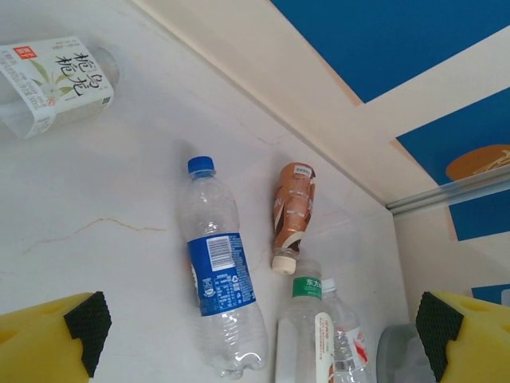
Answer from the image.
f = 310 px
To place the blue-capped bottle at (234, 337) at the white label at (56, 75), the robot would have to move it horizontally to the left in the image.
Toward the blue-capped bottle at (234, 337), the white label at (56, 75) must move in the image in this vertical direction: down.
